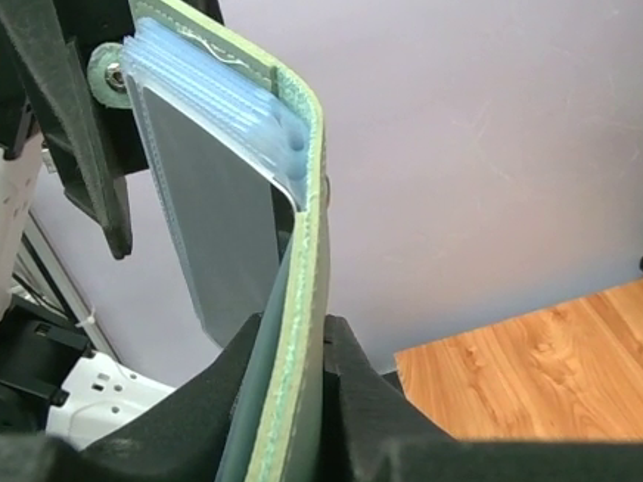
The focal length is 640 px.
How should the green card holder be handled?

Grip it gently by its cover so the thin plastic sleeves don't bend or tear.

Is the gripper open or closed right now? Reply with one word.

Closed

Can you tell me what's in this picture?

A black robot gripper holds a light green card holder with clear plastic sleeves and a dark grey panel, with white robot parts on the left and a wooden surface on the right.

in the picture how much farther away pixel (65, 291) is than the card near (199, 64)
Answer in a sentence.

Behind the card near (199, 64), at a greater camera distance, sits pixel (65, 291), by 58.9 cm.

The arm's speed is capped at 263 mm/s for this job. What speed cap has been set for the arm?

263 mm/s

Please report the distance between the lens and pixel (397, 62). Answer in a sentence.

The distance from the camera to pixel (397, 62) comes out to 65.7 cm.

